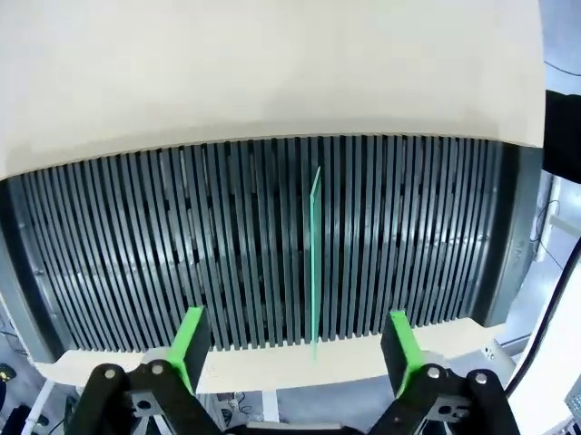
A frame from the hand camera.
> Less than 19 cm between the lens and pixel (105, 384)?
Yes.
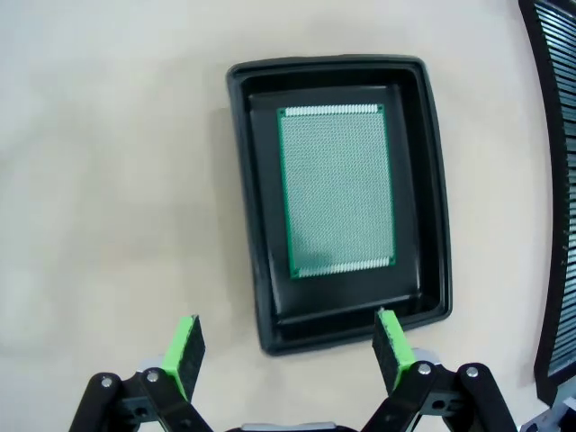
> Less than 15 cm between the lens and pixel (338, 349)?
No.
